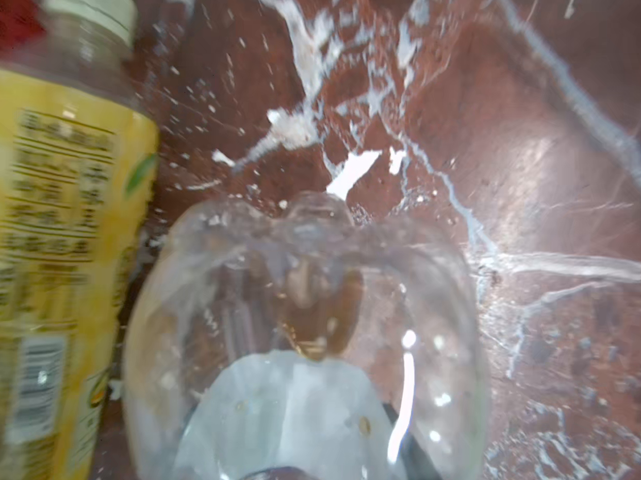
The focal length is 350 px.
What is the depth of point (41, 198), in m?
0.115
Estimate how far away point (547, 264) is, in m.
0.141
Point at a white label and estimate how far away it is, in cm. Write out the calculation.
Location: (37, 392)
Opposite edges: (29, 441), (46, 335)
Size in the image = sqrt((46 - 29)**2 + (441 - 335)**2) = 107 px
Actual size ~ 3.6 cm
Depth = focal length * actual size / size in the image = 350 * 3.6 / 107 = 11.8 cm
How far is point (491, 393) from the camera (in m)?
0.148
